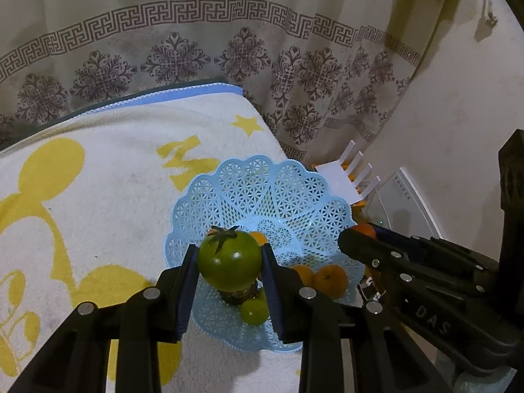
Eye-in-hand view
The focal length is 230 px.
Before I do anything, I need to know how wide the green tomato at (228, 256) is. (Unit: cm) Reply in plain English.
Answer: The estimated width of the green tomato at (228, 256) is 3.2 cm.
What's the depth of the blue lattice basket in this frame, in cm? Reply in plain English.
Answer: The camera is separated from the blue lattice basket by 28.5 cm.
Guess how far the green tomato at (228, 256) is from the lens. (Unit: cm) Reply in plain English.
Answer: The camera is separated from the green tomato at (228, 256) by 10.3 cm.
